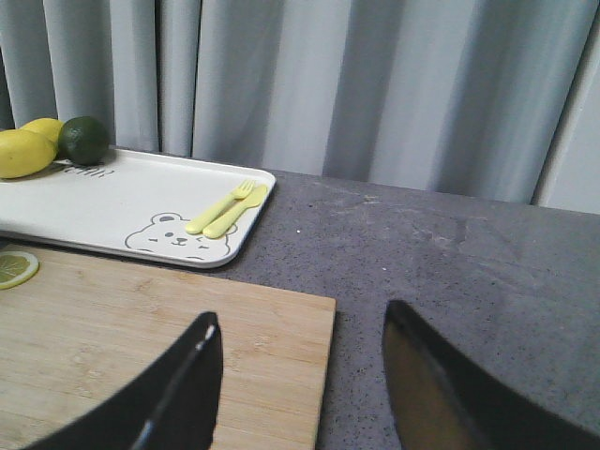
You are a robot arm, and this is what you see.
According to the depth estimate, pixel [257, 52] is 72 cm from the camera.
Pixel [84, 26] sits 73 cm from the camera.
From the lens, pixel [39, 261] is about 44 cm away.
